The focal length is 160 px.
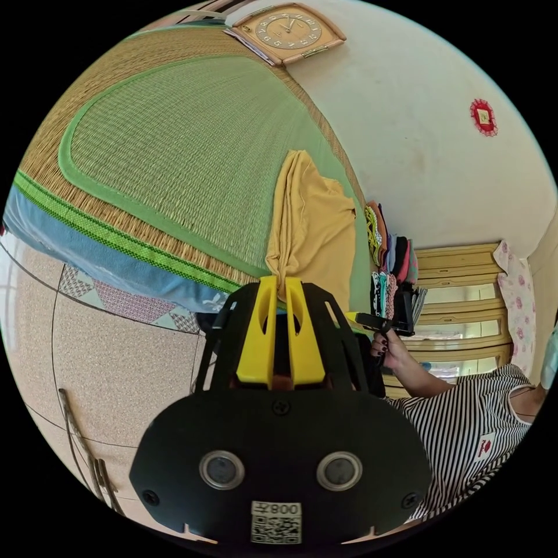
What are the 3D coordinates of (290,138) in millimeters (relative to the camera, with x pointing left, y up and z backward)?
(-25, 410, -354)

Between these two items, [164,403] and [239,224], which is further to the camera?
[164,403]

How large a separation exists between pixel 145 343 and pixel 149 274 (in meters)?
0.629

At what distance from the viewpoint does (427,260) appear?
1.491m

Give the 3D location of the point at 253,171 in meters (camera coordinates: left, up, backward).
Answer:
(0.049, 0.195, -0.244)

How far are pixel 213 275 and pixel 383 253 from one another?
1.261 m

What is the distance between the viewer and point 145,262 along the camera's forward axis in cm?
13.9

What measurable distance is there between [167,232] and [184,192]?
5.5 cm

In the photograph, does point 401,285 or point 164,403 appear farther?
point 401,285

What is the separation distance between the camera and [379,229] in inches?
41.86

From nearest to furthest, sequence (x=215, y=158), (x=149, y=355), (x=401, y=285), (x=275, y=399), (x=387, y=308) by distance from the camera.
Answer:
(x=275, y=399), (x=215, y=158), (x=149, y=355), (x=387, y=308), (x=401, y=285)

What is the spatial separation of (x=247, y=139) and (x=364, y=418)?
0.386 meters

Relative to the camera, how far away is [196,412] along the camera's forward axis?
0.140 feet

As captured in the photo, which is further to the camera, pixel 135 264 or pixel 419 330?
pixel 419 330

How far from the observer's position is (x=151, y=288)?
0.170 m

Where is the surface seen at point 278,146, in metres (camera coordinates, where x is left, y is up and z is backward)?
(0.008, 0.325, -0.310)

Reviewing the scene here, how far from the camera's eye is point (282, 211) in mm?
269

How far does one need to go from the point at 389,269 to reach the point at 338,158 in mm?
1105

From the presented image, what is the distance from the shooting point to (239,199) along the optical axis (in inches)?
8.62

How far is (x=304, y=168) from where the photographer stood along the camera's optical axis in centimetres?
31.8

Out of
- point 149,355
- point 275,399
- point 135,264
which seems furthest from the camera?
point 149,355

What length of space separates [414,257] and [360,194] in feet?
2.647

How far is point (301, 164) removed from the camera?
31.1 centimetres
